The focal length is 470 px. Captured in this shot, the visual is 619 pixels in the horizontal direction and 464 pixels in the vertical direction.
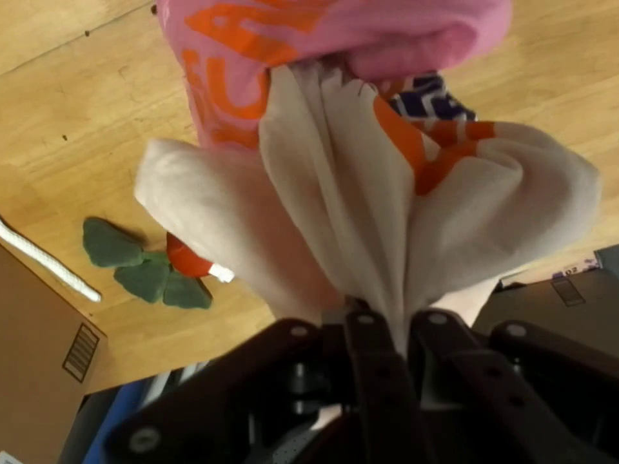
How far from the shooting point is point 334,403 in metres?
0.124

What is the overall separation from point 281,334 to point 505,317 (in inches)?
41.02

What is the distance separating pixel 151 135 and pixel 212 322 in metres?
0.284

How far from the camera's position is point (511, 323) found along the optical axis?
128 mm

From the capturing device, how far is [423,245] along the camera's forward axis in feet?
0.497

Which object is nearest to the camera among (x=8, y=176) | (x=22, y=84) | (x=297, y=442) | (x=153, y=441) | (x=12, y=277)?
(x=153, y=441)

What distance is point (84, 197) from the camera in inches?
20.79

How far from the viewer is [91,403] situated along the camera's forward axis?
4.496ft

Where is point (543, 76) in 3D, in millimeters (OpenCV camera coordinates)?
(225, -151, 469)

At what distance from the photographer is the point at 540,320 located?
1.021 meters

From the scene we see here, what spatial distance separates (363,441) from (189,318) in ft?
1.976

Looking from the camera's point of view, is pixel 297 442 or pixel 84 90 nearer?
pixel 297 442

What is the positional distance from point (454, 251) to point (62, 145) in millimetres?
467

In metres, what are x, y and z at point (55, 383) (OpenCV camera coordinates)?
(-0.305, 0.181, 0.553)

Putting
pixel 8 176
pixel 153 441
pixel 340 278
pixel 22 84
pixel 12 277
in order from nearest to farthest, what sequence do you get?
pixel 153 441 → pixel 340 278 → pixel 22 84 → pixel 8 176 → pixel 12 277

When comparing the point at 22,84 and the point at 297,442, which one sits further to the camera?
the point at 22,84

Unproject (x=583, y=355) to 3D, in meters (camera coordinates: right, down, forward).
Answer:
(0.064, 0.029, 0.114)

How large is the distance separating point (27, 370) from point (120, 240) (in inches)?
7.12

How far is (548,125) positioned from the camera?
0.501m

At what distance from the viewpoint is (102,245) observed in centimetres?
54.3

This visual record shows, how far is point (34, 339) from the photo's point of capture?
0.549m

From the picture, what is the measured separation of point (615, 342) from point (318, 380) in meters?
1.027

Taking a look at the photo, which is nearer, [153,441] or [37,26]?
[153,441]
